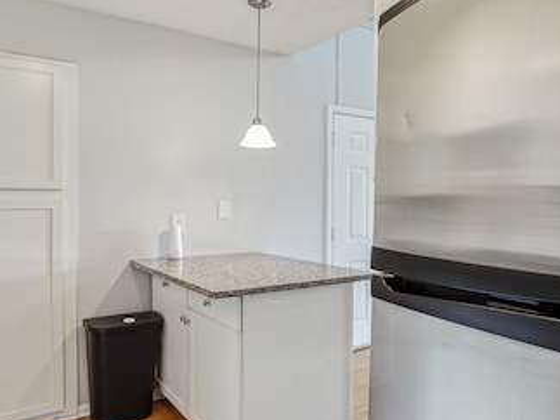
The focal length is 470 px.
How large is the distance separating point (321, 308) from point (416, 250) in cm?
154

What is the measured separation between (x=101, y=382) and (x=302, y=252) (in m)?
1.62

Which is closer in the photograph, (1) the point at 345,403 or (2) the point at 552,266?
(2) the point at 552,266

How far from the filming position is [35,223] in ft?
8.90

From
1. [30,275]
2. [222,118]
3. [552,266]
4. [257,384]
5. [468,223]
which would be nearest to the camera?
[552,266]

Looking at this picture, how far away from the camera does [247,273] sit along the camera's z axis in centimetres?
239

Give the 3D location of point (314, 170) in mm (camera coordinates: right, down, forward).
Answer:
(289, -300, 3687)

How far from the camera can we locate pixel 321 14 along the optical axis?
277cm

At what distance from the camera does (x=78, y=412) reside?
111 inches

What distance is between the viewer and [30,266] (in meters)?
2.70

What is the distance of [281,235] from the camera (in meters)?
3.53

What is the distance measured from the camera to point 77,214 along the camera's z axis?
2808mm

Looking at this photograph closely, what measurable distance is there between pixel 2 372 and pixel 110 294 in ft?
2.06

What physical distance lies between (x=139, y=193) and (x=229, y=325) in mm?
1256

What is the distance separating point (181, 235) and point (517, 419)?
8.79 ft

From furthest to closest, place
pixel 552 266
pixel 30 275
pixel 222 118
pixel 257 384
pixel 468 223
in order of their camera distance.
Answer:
pixel 222 118 → pixel 30 275 → pixel 257 384 → pixel 468 223 → pixel 552 266

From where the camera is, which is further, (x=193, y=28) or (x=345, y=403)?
(x=193, y=28)

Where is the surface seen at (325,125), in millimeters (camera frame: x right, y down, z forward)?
(373, -657, 3714)

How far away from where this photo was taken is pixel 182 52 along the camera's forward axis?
312 centimetres

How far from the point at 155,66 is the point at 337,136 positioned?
1469mm

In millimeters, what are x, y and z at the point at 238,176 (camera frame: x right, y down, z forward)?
(-267, -230, 3330)

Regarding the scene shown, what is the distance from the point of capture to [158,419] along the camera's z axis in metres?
2.75
